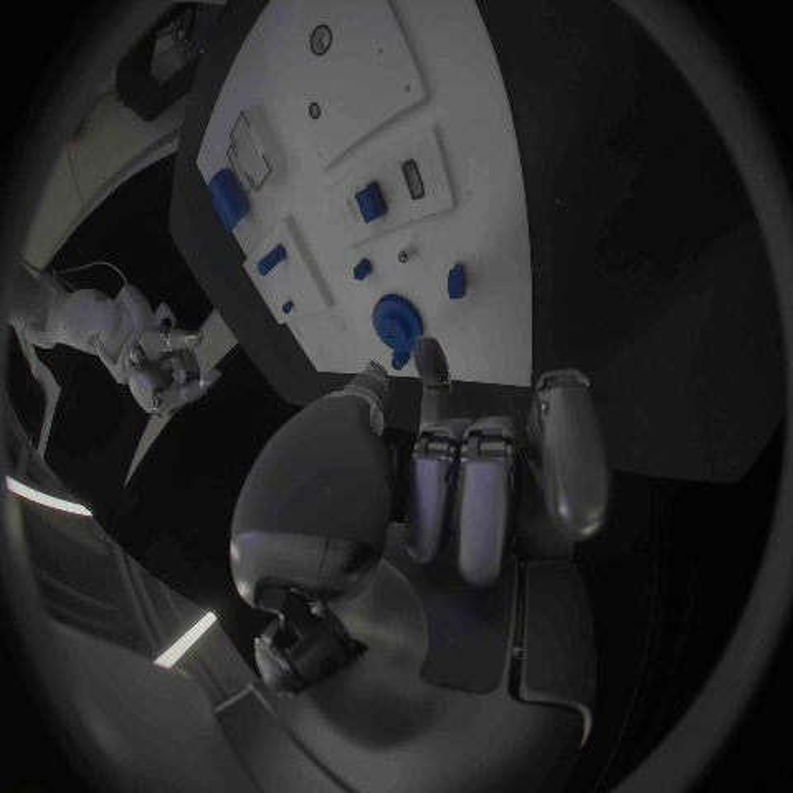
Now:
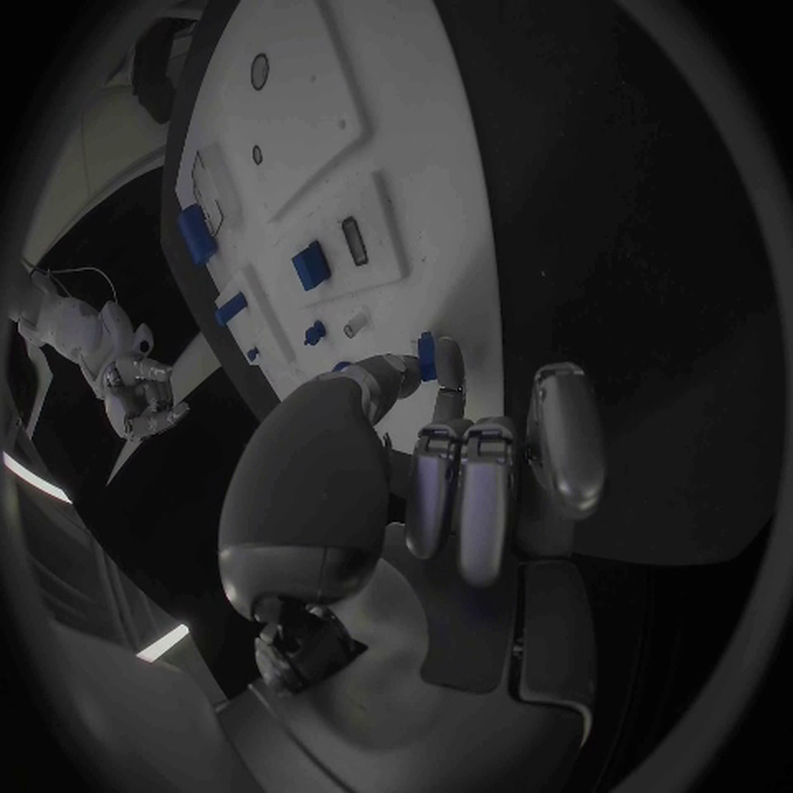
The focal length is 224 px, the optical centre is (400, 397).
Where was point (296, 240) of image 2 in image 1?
[353, 183]
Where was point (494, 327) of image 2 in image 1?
[525, 244]
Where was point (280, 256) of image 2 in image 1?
[331, 201]
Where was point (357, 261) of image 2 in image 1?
[414, 196]
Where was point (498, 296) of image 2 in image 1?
[527, 219]
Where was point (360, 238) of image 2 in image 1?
[419, 176]
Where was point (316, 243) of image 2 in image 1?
[374, 183]
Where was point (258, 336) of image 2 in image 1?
[295, 286]
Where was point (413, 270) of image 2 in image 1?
[461, 201]
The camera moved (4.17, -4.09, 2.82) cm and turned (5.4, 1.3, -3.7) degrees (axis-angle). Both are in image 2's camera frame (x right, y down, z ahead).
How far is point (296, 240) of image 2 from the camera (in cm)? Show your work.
Same point in image 1: (353, 183)
Lens distortion: too large to triangulate
Estimated depth ≈ 14.0 cm
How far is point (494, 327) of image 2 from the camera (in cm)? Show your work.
Same point in image 1: (525, 244)
Lens distortion: too large to triangulate
Estimated depth ≈ 12.1 cm
